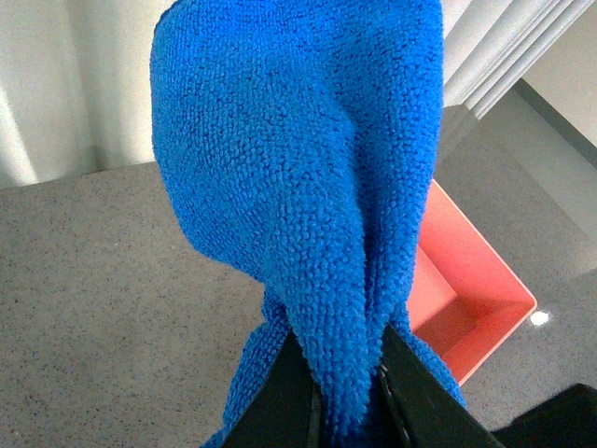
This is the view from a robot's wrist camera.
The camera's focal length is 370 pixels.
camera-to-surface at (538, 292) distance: 696 millimetres
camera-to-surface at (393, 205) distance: 86 millimetres
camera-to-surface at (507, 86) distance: 973 millimetres
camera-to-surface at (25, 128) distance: 402 millimetres
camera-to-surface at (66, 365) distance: 378 millimetres
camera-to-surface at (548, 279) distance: 732 millimetres
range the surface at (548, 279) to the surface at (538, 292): 60 millimetres
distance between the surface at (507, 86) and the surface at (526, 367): 738 millimetres
